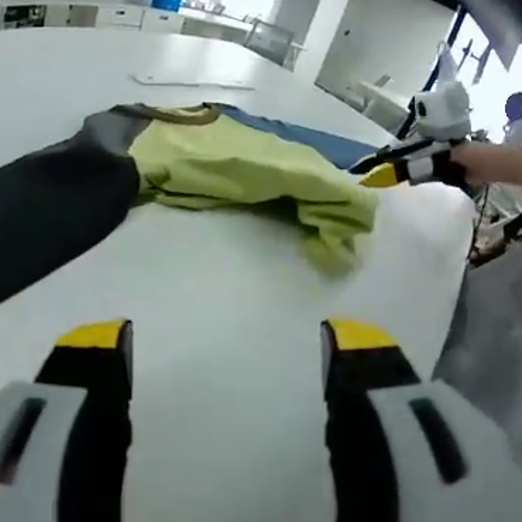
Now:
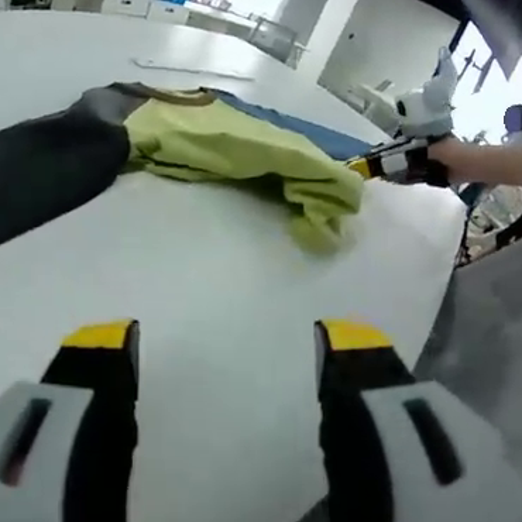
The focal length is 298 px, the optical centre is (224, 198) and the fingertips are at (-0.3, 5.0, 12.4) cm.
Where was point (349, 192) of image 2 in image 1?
[363, 212]
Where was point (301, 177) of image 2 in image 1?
[317, 200]
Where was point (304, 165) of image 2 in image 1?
[318, 188]
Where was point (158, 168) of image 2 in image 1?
[169, 198]
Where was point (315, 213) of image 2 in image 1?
[330, 236]
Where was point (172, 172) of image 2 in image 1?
[183, 202]
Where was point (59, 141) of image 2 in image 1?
[65, 176]
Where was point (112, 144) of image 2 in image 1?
[120, 176]
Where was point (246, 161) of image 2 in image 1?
[258, 185]
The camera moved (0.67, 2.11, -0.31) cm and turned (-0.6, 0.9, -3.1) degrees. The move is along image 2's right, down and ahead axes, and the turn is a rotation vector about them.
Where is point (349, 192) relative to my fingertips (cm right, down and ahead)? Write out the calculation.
In image 1: (363, 212)
Lens distortion: too large to triangulate
Estimated depth ≈ 24.9 cm
Right of the camera ≈ 11.1 cm
Down from the camera ≈ -0.5 cm
Offset = (right, down, depth) - fingertips = (11.1, -0.5, 24.9) - (-0.3, 5.0, 12.4) = (11.4, -5.5, 12.5) cm
Between the fingers? no
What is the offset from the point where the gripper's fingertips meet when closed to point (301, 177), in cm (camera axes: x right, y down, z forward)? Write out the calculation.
In image 1: (317, 200)
Lens distortion: small
Corrected for the turn = (317, 200) rotated by (0.6, -0.9, 3.1) degrees = (312, 202)
Disparity in y = 202 - 177 = 25 px
Pixels from centre = 202 - 198 = 4 px
Depth = (focal length · move down - pixels from centre · move ahead) / disparity = (298 · 2.11 - 4 · (-0.31)) / 25 = (628.78 - (-1.24)) / 25 = 630.02 / 25 = 25.2 cm
Right of the camera ≈ 6.7 cm
Down from the camera ≈ -1.8 cm
Offset = (right, down, depth) - fingertips = (6.7, -1.8, 25.2) - (-0.3, 5.0, 12.4) = (7.0, -6.8, 12.8) cm
Between the fingers? no
